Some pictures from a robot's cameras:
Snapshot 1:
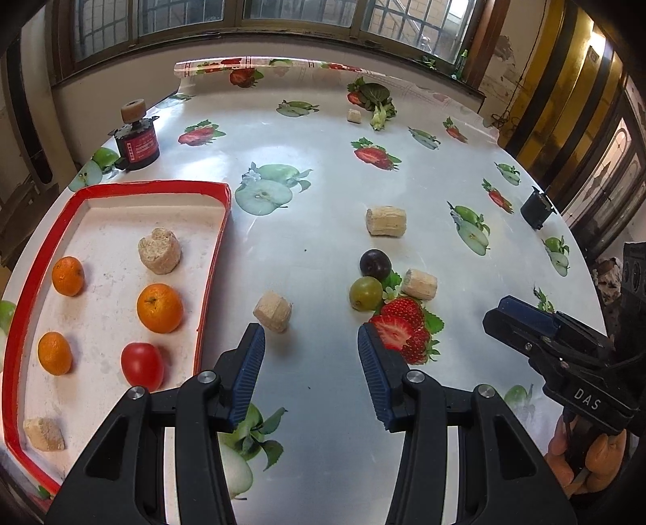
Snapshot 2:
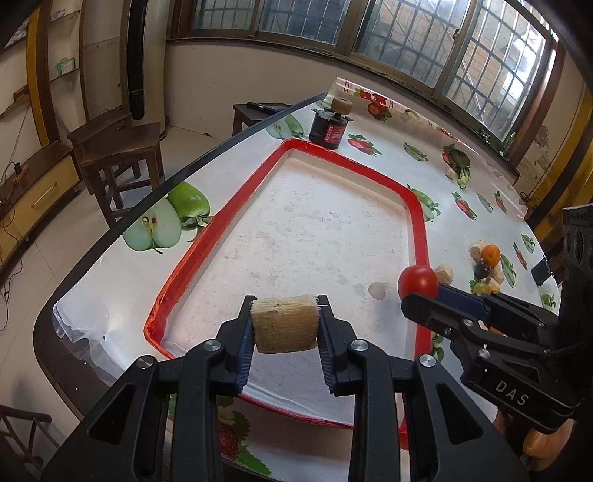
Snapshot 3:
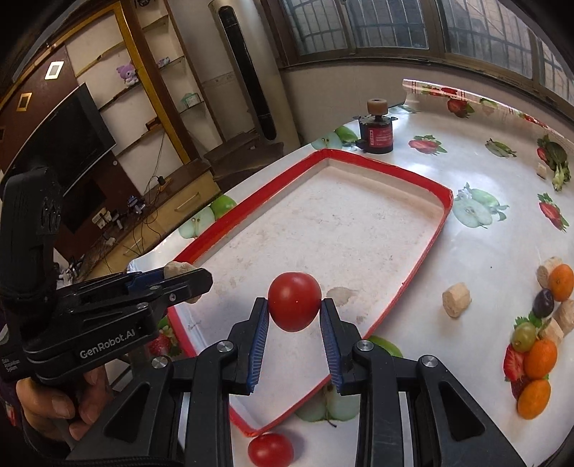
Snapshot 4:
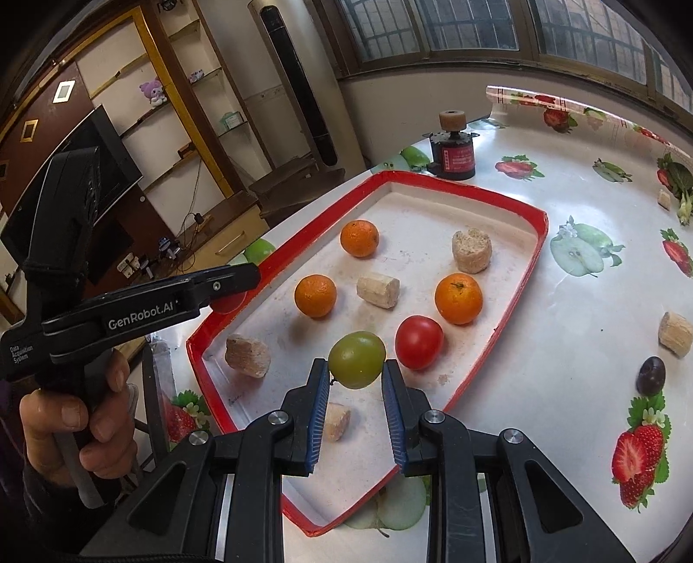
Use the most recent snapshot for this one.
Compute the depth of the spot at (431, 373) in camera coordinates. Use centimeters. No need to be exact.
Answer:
~17 cm.
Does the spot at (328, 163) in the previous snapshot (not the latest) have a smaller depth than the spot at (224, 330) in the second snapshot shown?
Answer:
No.
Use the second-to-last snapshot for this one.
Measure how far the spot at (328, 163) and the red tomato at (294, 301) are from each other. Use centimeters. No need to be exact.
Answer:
~27 cm.
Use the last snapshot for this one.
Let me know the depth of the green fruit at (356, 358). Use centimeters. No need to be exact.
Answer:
~11 cm.
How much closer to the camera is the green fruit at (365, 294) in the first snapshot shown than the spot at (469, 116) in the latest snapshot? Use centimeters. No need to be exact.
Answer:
92 cm.
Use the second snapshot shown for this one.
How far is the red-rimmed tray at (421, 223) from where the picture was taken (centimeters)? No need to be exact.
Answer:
~25 cm.
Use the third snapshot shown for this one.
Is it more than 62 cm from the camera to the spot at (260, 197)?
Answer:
No.
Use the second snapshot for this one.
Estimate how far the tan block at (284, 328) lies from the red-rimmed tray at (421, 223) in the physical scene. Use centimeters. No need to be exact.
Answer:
~24 cm.
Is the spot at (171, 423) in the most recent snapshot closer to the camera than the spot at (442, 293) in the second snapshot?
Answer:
No.
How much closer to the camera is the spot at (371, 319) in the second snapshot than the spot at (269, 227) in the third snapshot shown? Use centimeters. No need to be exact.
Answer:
8 cm.
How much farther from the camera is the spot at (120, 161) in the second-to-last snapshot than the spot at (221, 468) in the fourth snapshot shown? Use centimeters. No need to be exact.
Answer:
130 cm.
